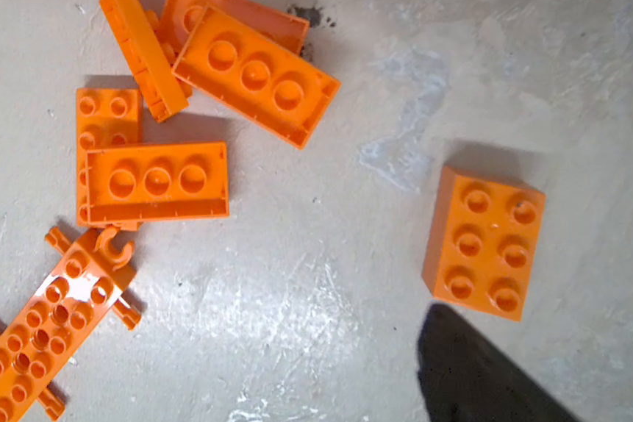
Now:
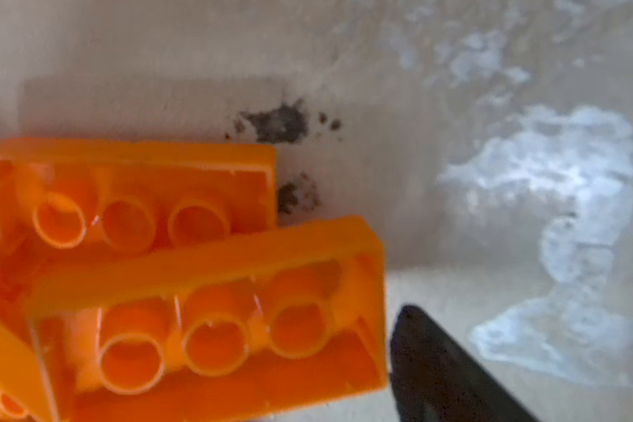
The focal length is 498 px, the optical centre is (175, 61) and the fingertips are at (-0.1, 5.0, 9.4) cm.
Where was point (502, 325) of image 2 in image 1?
[373, 147]
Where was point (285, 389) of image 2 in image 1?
[270, 119]
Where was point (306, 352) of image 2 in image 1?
[285, 112]
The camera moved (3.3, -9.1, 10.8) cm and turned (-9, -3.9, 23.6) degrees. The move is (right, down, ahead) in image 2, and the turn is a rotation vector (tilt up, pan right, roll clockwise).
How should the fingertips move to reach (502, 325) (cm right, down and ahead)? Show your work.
Same point in image 1: (373, 147)
Lens distortion: small
Without the rotation = (373, 147) rotated by (9, 3.9, -23.6) degrees = (415, -24)
Parallax in y = -24 - 325 = -349 px
Pixels from centre = -24 - 61 = -85 px
Depth = (focal length × move down - pixels from centre × move ahead) / parallax = (498 × (-9.1) - (-85) × 10.8) / (-349) = (-4531.8 - (-918)) / (-349) = -3613.8 / (-349) = 10.4 cm
Right of the camera ≈ 6.9 cm
Down from the camera ≈ 5.1 cm
From the fingertips = (right, down, depth) - fingertips = (6.9, 5.1, 10.4) - (-0.1, 5.0, 9.4) = (7.0, 0.1, 1.0) cm
Would closing now pinch that exact spot? no
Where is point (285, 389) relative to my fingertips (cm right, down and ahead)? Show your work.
Same point in image 1: (270, 119)
Lens distortion: small
Without the rotation = (270, 119) rotated by (9, 3.9, -23.6) degrees = (304, -8)
Parallax in y = -8 - 389 = -397 px
Pixels from centre = -8 - 61 = -69 px
Depth = (focal length × move down - pixels from centre × move ahead) / parallax = (498 × (-9.1) - (-69) × 10.8) / (-397) = (-4531.8 - (-745.2)) / (-397) = -3786.6 / (-397) = 9.5 cm
Right of the camera ≈ 2.1 cm
Down from the camera ≈ 5.9 cm
From the fingertips = (right, down, depth) - fingertips = (2.1, 5.9, 9.5) - (-0.1, 5.0, 9.4) = (2.2, 0.9, 0.1) cm
Would closing now pinch that exact spot? maybe
